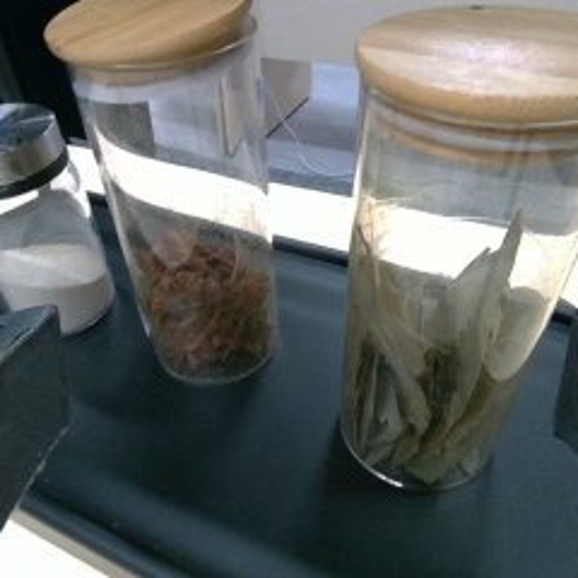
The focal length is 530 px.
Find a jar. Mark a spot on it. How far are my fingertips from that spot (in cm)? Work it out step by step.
Where the fingertips would meet: at (300, 319), depth ≈ 11.2 cm
Jar: at (506, 90), depth ≈ 10.4 cm
Ahead = object depth - fingertip depth = 10.4 - 11.2 = -0.8 cm
Right of the fingertips ≈ 4.1 cm
Down from the fingertips ≈ -4.6 cm
Straight-line distance = √(ahead² + right² + down²) = √((-0.8)² + 4.1² + (-4.6)²) = 6.2 cm
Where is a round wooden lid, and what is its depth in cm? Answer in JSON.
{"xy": [482, 66], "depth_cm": 11.4}
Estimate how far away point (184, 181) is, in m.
0.180
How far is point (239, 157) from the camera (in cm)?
18.6
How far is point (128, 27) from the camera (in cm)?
15.6
